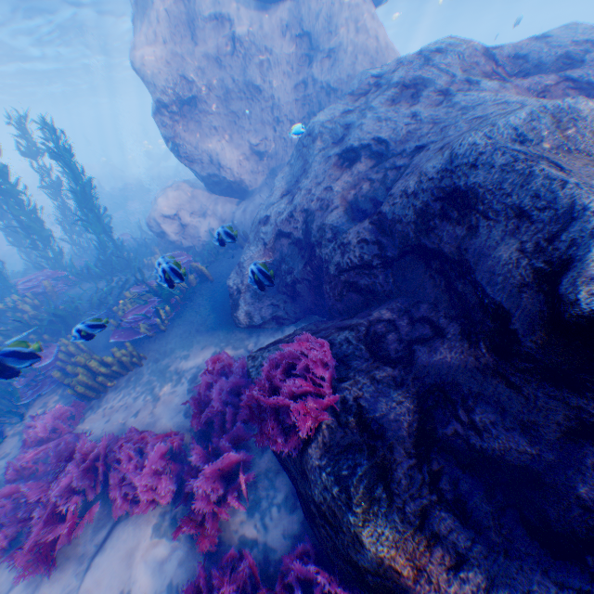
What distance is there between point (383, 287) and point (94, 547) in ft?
18.4

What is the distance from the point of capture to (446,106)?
5520 millimetres

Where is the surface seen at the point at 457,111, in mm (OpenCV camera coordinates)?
(2841, -3285, 5270)

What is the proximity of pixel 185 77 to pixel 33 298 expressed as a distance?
8652 mm

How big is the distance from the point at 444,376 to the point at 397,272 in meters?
1.77

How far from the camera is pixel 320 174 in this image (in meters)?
7.02

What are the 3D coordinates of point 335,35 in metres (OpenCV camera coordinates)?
(1.29, -8.76, 9.96)

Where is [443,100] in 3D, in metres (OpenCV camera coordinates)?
(2.80, -3.76, 5.70)

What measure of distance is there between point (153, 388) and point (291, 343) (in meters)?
3.84

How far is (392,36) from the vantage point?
48000mm

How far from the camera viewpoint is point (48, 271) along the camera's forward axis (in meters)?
9.77

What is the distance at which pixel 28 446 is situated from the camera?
594cm

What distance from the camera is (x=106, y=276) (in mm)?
10523

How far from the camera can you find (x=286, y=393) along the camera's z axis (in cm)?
346

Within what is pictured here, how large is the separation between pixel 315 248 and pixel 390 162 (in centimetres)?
222

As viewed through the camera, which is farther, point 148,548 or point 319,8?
point 319,8

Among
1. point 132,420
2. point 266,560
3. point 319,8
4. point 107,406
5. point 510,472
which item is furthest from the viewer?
point 319,8

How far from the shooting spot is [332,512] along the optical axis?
2920mm

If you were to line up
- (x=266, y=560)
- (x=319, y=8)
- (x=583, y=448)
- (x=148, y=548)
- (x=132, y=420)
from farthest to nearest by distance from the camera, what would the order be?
(x=319, y=8)
(x=132, y=420)
(x=148, y=548)
(x=266, y=560)
(x=583, y=448)

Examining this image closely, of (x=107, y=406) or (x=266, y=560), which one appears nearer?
(x=266, y=560)

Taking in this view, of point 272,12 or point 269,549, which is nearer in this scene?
point 269,549

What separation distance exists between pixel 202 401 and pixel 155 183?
26279mm

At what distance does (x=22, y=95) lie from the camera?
118 feet
